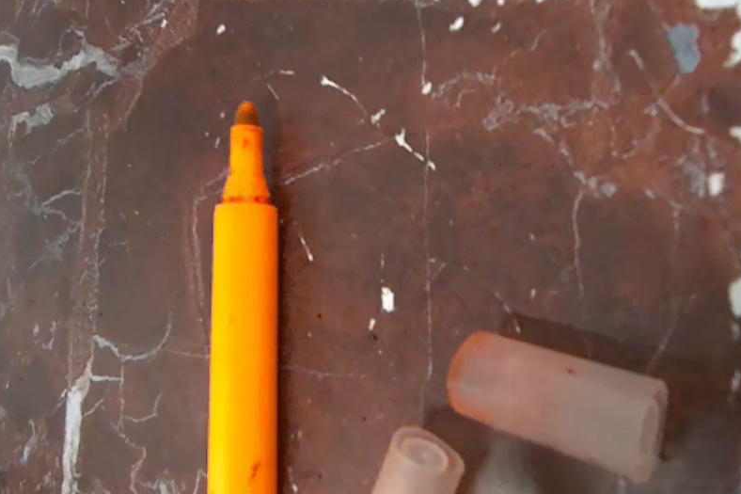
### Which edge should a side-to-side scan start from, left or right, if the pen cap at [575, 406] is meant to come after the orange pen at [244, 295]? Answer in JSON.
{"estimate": "left"}

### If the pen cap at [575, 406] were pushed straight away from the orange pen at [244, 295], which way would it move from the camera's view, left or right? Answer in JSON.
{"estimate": "right"}

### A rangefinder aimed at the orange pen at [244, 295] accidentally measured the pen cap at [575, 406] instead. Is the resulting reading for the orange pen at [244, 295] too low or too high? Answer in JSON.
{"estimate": "too low"}

